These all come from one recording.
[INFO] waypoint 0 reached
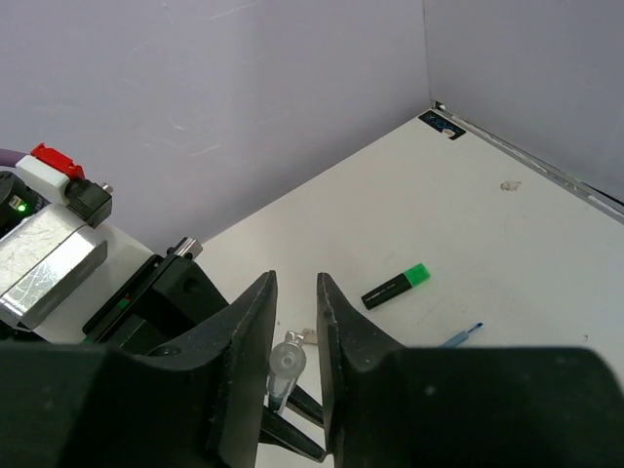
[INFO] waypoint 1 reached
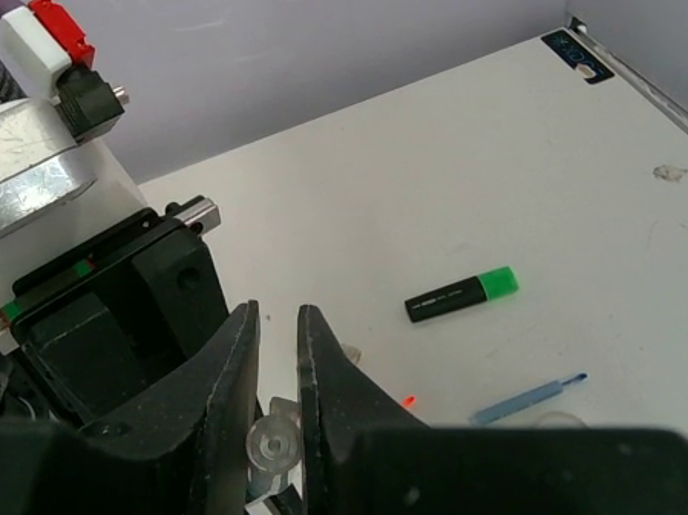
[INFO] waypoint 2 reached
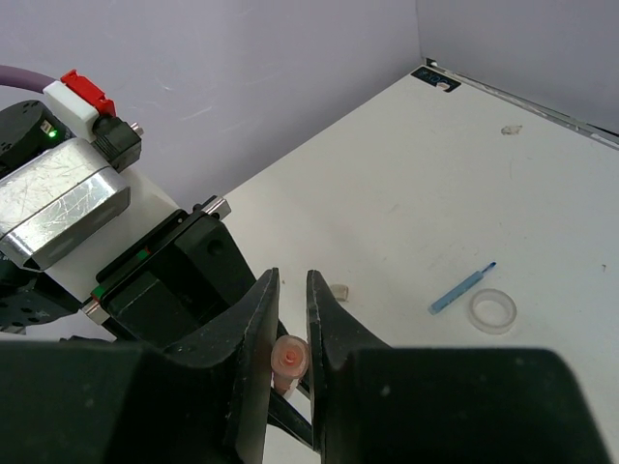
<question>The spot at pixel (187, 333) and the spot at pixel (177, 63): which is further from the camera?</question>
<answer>the spot at pixel (177, 63)</answer>
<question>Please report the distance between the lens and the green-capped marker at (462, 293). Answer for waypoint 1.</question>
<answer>about 57.1 cm</answer>
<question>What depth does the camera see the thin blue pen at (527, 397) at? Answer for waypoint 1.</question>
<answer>about 51.5 cm</answer>
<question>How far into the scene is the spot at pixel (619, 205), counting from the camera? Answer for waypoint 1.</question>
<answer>about 62.2 cm</answer>
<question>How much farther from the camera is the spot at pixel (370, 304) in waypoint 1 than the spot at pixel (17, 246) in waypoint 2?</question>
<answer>47.8 cm</answer>
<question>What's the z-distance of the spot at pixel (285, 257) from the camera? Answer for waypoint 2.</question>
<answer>about 59.7 cm</answer>
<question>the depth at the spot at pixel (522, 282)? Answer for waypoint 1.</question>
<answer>about 58.5 cm</answer>
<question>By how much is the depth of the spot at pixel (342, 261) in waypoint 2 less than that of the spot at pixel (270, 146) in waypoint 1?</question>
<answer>17.7 cm</answer>
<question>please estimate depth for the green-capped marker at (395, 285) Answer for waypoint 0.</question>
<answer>about 56.1 cm</answer>
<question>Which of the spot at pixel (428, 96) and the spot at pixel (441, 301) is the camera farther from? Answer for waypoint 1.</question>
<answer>the spot at pixel (428, 96)</answer>
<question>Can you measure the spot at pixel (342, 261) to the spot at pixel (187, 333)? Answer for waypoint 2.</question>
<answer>about 40.4 cm</answer>
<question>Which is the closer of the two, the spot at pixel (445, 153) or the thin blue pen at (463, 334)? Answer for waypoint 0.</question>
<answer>the thin blue pen at (463, 334)</answer>
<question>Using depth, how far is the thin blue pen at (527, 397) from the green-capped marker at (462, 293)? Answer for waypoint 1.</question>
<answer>about 11.0 cm</answer>
